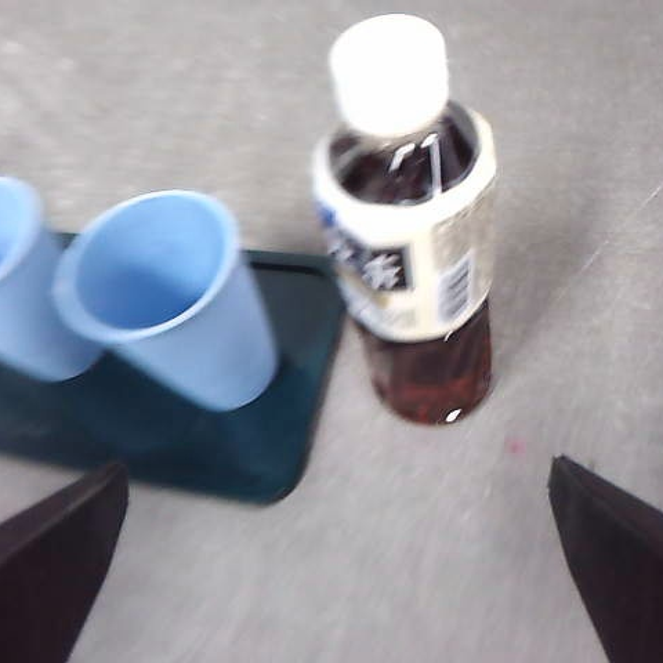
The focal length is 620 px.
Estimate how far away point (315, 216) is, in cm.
42.3
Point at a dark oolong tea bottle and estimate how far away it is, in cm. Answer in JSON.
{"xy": [410, 261], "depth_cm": 20.6}
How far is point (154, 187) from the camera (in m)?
0.465
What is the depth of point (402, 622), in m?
0.291
